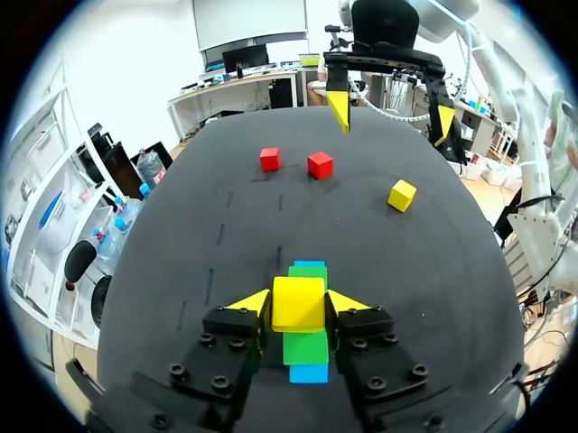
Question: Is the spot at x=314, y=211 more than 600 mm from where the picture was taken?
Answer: no

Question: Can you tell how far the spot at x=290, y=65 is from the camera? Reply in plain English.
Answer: The camera is separated from the spot at x=290, y=65 by 1958 mm.

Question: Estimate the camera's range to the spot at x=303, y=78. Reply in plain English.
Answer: Measured from the camera, the spot at x=303, y=78 is 1908 mm away.

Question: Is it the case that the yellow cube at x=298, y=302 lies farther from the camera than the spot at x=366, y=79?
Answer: no

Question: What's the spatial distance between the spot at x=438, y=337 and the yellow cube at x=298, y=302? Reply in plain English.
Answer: Taking depth into account, the spot at x=438, y=337 and the yellow cube at x=298, y=302 are 179 mm apart.

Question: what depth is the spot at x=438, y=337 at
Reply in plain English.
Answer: The estimated depth of the spot at x=438, y=337 from the camera is 136 mm.

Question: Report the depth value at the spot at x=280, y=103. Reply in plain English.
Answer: The spot at x=280, y=103 has a depth from the camera of 2025 mm.

